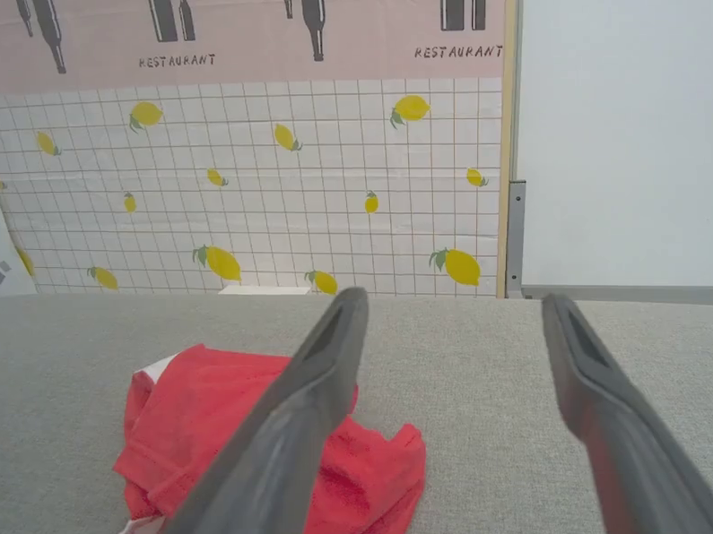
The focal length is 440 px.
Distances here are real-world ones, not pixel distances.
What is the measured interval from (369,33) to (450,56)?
16.8 centimetres

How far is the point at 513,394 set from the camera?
0.331m

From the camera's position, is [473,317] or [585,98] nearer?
[473,317]

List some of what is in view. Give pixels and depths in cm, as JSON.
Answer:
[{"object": "pink banner", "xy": [241, 22], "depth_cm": 93.4}]

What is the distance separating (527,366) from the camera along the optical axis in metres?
0.364

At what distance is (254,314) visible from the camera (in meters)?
0.521

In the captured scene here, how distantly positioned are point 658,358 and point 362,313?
372mm

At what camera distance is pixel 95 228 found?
1227 mm

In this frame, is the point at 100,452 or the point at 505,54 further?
the point at 505,54

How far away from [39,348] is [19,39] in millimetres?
920

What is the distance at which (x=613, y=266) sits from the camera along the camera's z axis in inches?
41.11

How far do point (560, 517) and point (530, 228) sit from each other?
91.9 centimetres

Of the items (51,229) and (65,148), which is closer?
(65,148)

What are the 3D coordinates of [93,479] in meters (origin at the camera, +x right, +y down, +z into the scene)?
(-0.167, 0.137, 0.316)

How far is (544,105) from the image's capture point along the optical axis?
3.098 feet

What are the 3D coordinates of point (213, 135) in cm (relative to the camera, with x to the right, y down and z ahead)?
(-30.9, -29.1, 104.4)

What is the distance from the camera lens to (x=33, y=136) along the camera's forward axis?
116.1 cm

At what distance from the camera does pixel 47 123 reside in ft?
3.733
